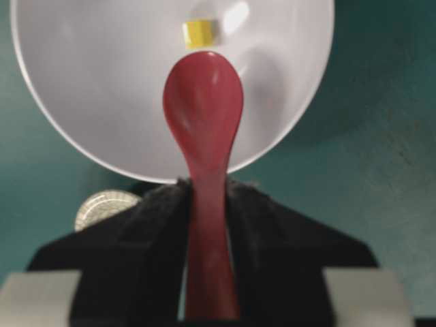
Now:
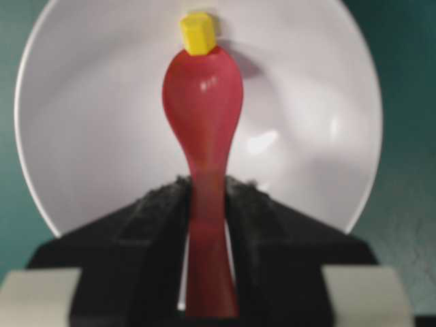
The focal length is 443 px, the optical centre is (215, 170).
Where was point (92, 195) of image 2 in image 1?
[81, 81]
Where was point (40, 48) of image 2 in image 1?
out of view
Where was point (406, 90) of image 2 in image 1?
out of view
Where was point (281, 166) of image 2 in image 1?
[255, 42]
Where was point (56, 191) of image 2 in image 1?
[45, 75]
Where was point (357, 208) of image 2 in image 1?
[319, 60]
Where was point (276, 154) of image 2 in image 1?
[250, 32]
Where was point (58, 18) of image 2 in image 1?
out of view
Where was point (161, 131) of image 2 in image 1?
[141, 20]
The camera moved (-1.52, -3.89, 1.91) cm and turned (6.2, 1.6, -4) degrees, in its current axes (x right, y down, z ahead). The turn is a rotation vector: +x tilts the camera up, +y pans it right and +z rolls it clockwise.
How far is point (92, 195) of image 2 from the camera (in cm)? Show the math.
In image 1: (81, 81)
Lens distortion: small
Without the rotation = (81, 81) rotated by (-6.2, -1.6, 4) degrees = (75, 120)
Shift in y = 120 − 195 = -75 px
Pixels from centre = 120 − 170 = -50 px
Depth = (focal length × move down − pixels from centre × move ahead) ÷ shift = (443 × (-3.89) − (-50) × 1.91) ÷ (-75) = (-1723.27 − (-95.5)) ÷ (-75) = -1627.77 ÷ (-75) = 21.7 cm
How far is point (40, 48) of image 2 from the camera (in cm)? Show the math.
In image 1: out of view, so can't triangulate
Depth ≈ 19.2 cm
